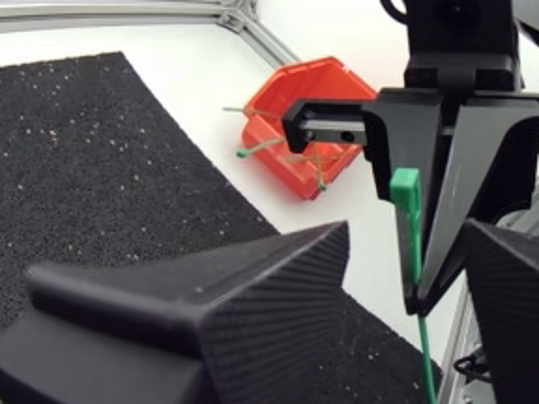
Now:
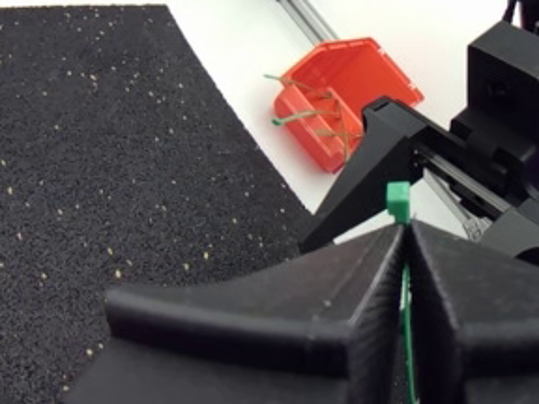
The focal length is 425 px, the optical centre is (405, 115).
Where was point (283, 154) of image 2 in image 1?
[255, 186]
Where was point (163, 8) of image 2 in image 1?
[119, 55]
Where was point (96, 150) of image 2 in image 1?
[61, 206]
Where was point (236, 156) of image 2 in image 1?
[207, 195]
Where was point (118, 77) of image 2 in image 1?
[78, 129]
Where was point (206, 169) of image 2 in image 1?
[176, 212]
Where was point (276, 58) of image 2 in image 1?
[239, 91]
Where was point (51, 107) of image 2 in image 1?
[13, 167]
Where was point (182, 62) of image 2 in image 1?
[142, 107]
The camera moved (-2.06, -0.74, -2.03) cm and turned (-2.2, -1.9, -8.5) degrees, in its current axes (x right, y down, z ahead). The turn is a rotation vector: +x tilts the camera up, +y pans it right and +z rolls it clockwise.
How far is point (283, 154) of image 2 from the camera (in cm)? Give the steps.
In image 1: (255, 186)
Lens distortion: too large to triangulate
Depth ≈ 54.3 cm
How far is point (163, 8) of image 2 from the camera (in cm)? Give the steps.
In image 1: (119, 55)
Lens distortion: too large to triangulate
Depth ≈ 50.9 cm
